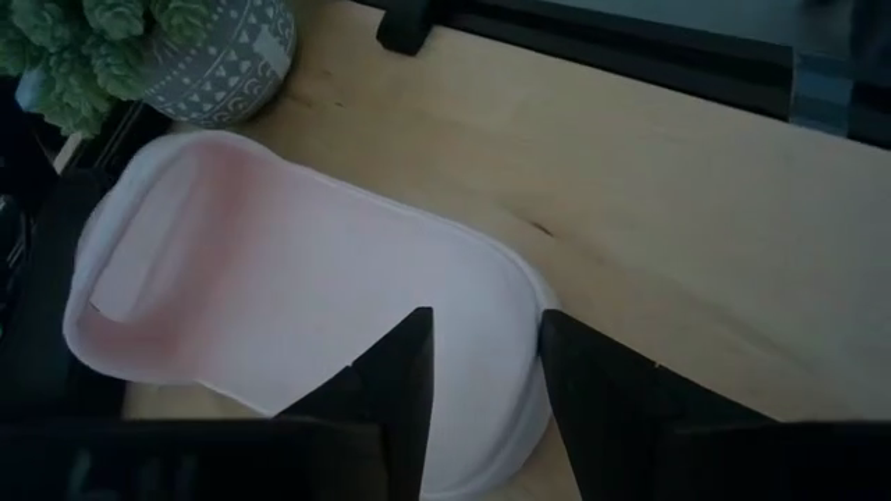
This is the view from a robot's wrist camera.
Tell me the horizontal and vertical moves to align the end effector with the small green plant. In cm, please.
16.0 cm left and 7.5 cm up.
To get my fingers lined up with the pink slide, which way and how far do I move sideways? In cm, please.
8.8 cm left.
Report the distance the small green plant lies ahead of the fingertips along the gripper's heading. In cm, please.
10.0 cm.
